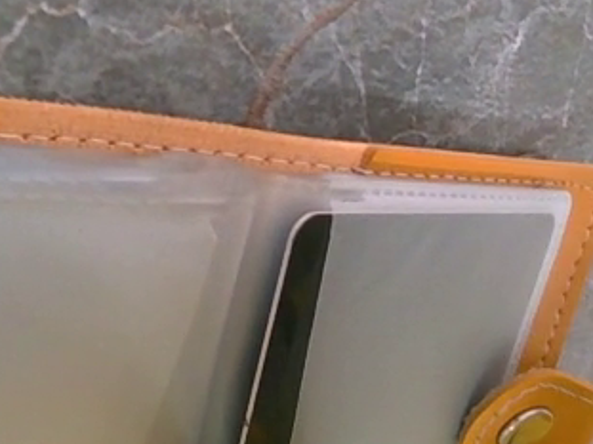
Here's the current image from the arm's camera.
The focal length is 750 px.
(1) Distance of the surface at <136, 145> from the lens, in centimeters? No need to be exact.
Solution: The depth is 8 centimeters.
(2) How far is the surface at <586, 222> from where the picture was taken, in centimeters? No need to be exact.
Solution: Around 13 centimeters.
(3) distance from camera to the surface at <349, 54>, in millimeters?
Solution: I'd say 92 millimeters.
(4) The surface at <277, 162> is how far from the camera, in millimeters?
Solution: It's 88 millimeters away.
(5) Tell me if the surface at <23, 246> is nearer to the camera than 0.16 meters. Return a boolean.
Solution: true
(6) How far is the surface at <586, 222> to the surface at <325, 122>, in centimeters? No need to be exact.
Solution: It's about 6 centimeters.
